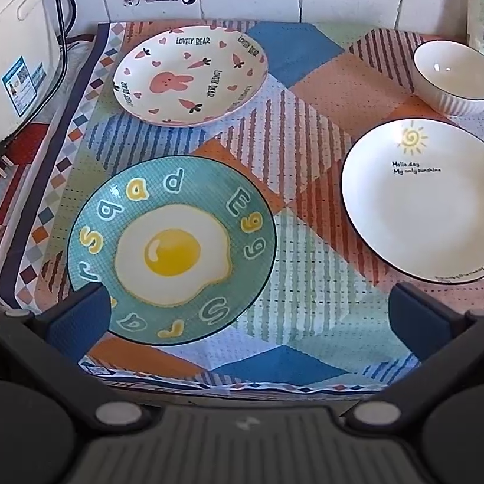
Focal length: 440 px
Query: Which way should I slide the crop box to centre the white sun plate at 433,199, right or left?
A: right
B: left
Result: A: right
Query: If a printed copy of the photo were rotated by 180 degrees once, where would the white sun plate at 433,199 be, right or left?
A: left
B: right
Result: A: left
